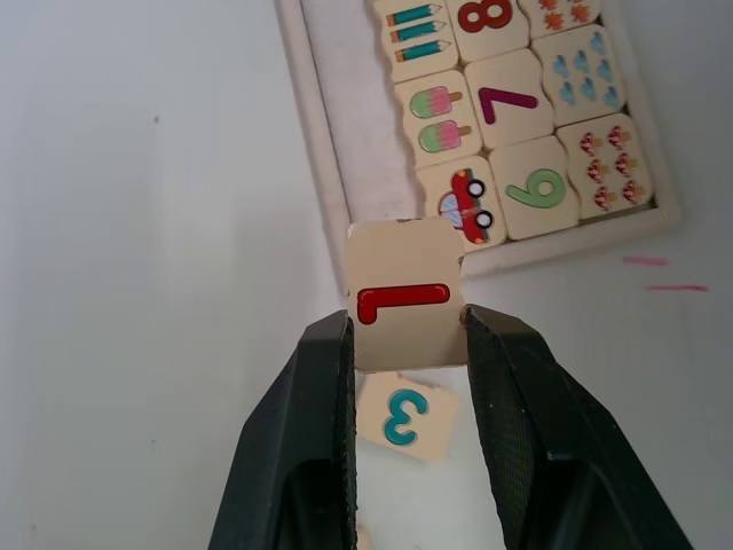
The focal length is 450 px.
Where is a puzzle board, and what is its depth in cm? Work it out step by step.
Pixel: (355, 111)
Edges: (310, 152), (642, 80)
Size in pixels = √((642 - 310)² + (152 - 80)²) = 340 px
Actual size ≈ 13.2 cm
Depth = focal length · actual size / size in pixels = 450 · 13.2 / 340 = 17.5 cm
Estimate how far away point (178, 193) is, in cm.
18.5
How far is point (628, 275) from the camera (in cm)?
16.9
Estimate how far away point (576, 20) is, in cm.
17.2
